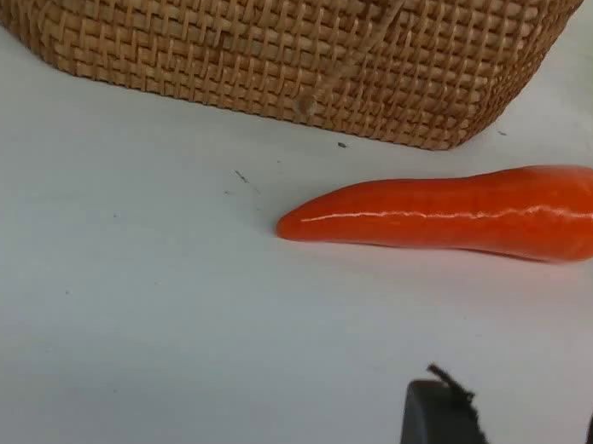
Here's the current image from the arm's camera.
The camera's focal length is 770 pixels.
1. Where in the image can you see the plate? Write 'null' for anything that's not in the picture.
null
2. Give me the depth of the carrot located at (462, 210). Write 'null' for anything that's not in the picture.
0.305 metres
